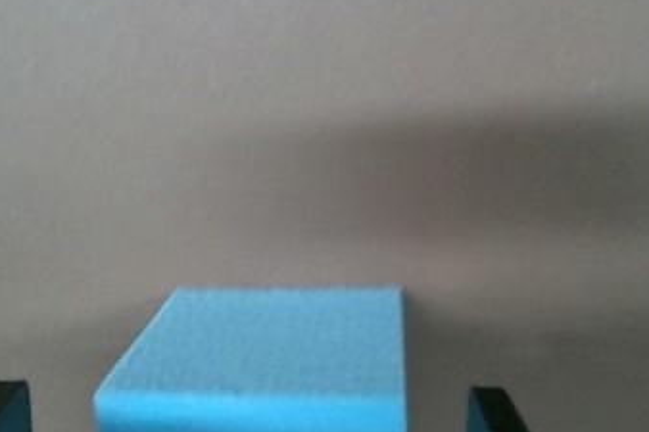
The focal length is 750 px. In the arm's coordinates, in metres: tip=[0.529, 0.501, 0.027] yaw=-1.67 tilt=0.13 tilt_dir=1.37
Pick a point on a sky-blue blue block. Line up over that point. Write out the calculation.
Sky-blue blue block: at (250, 415)
Where the gripper would land: (255, 402)
Error right in the image: about 0.005 m
Error up in the image: about 0.013 m
Image right, in the arm's axes = (cos(yaw), sin(yaw)) = (cos(-1.67), sin(-1.67)) = (-0.099, -0.995)
Image up, in the arm's axes = (-sin(yaw), cos(yaw)) = (0.995, -0.099)
Move = error right * image right + error up * image up = 0.005 * (-0.099, -0.995) + 0.013 * (0.995, -0.099) = (0.012, -0.006) m
Target = tip + move = (0.529, 0.501) + (0.012, -0.006) = (0.541, 0.495) m
Distance to move = sqrt(0.012^2 + (-0.006)^2) = 0.013 m
Already lined up (within 0.02 m)? 0.013 < 0.02, so yes
